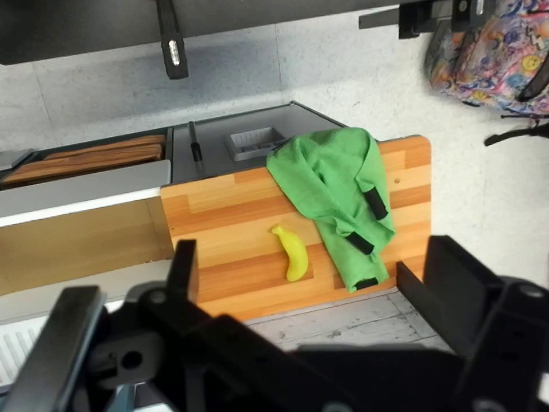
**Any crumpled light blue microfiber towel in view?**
No

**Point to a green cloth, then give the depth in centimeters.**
(x=334, y=177), 57.8 centimeters

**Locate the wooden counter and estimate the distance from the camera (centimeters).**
(x=219, y=211), 59.2 centimeters

